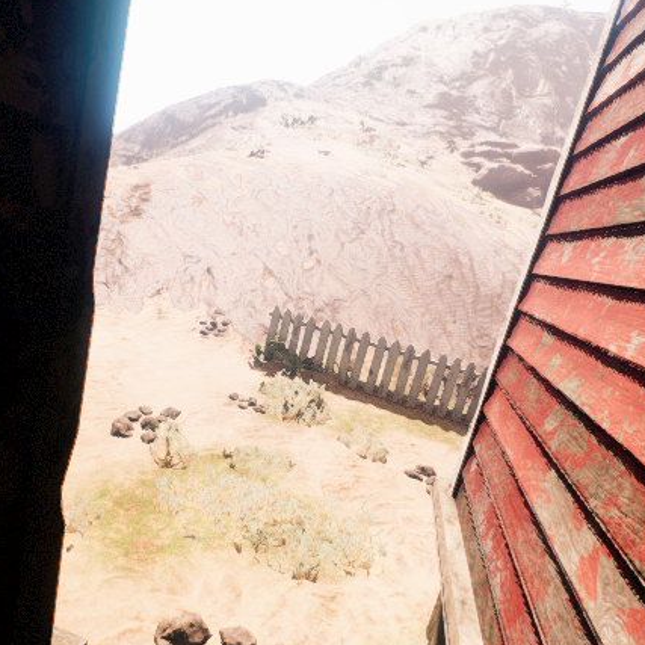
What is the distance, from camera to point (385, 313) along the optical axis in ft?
35.9

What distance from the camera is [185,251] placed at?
1068 cm

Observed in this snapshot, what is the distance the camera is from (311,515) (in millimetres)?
4127

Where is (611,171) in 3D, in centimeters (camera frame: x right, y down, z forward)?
(117, -61, 208)

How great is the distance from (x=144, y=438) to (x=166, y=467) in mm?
576

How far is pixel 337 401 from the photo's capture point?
7589 mm

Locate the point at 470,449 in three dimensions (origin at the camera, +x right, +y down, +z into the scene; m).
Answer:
(0.92, 0.80, 3.05)

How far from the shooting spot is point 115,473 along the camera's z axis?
4137 millimetres

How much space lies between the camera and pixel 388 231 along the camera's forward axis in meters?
13.0

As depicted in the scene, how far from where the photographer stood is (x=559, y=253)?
97.0 inches

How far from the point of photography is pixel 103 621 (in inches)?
106

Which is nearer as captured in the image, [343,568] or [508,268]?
[343,568]

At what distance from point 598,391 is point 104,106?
1.63 m

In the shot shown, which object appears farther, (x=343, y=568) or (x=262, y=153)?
(x=262, y=153)

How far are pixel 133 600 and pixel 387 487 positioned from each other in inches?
119

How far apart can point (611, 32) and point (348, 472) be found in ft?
14.1

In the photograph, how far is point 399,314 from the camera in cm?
1103

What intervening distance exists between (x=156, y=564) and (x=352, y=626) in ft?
4.60

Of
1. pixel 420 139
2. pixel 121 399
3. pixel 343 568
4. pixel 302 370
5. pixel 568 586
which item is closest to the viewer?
pixel 568 586

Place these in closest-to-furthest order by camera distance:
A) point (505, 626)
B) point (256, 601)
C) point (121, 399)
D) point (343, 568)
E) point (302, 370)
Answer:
1. point (505, 626)
2. point (256, 601)
3. point (343, 568)
4. point (121, 399)
5. point (302, 370)

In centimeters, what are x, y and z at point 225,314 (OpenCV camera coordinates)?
(-196, -14, 963)

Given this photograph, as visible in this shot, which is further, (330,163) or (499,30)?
(499,30)

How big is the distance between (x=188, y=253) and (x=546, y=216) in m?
8.99
